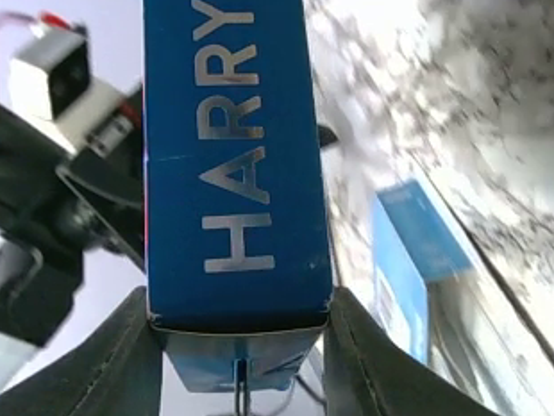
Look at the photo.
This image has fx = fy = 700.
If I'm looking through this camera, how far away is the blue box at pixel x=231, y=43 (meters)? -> 0.141 m
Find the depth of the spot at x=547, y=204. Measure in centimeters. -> 21.9 cm
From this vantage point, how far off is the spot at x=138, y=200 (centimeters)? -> 38.7 cm
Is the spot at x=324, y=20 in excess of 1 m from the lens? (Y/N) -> N
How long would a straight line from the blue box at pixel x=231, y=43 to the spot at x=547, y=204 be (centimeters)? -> 12.6 cm
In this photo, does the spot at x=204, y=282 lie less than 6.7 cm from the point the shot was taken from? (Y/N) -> N
